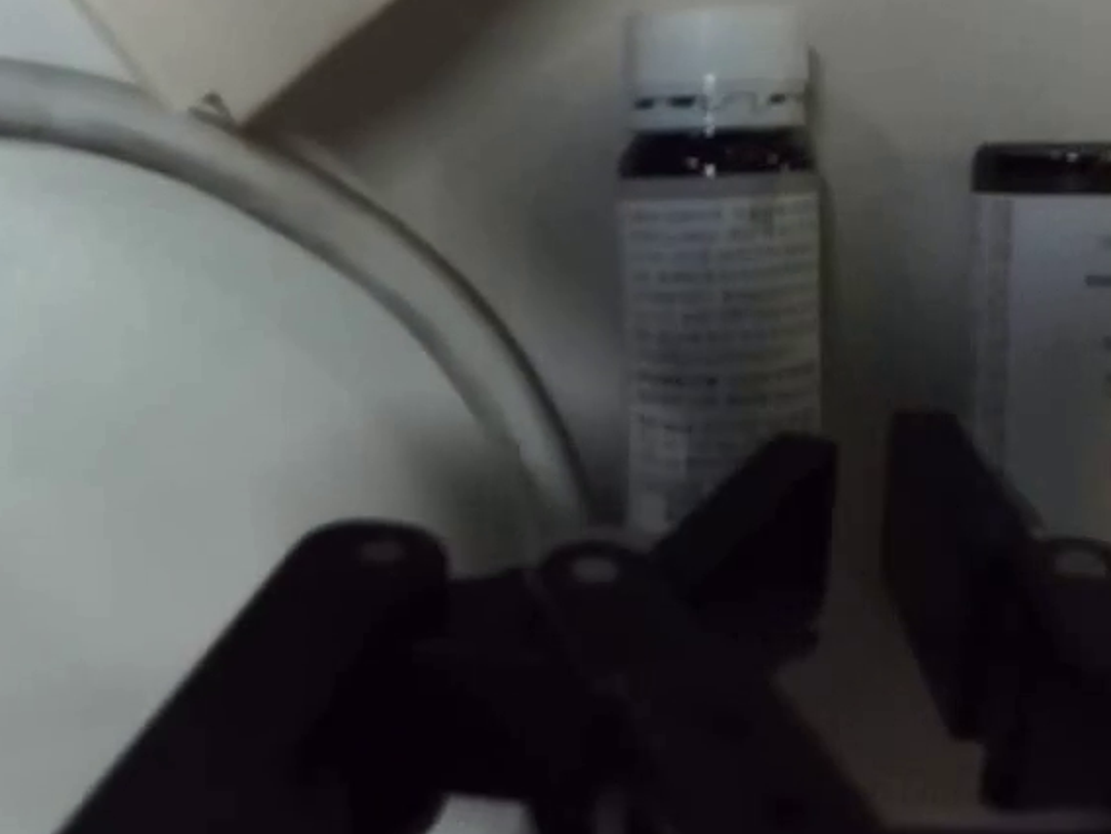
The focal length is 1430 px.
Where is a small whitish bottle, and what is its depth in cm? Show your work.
Pixel: (715, 176)
Endpoints: (623, 272), (820, 267)
Span in pixels = sqrt((820 - 623)^2 + (272 - 267)^2) = 197 px
Physical span: about 2.4 cm
Distance from the camera = focal length * physical span / span in pixels = 1430 * 2.4 / 197 = 17.4 cm
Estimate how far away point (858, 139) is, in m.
0.19
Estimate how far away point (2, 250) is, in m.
0.16
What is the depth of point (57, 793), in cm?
17.1
